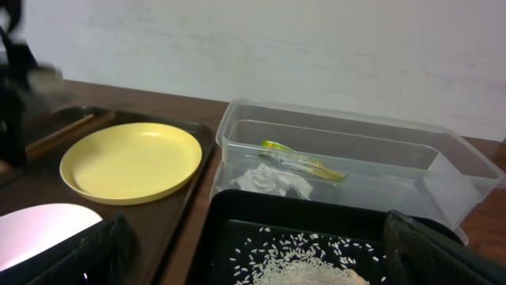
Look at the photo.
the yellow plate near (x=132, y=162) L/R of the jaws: left
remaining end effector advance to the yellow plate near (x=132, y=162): 25.4cm
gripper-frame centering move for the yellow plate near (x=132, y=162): 17.4cm to the left, 11.2cm down
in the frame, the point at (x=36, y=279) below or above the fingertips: below
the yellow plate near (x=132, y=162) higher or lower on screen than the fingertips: higher
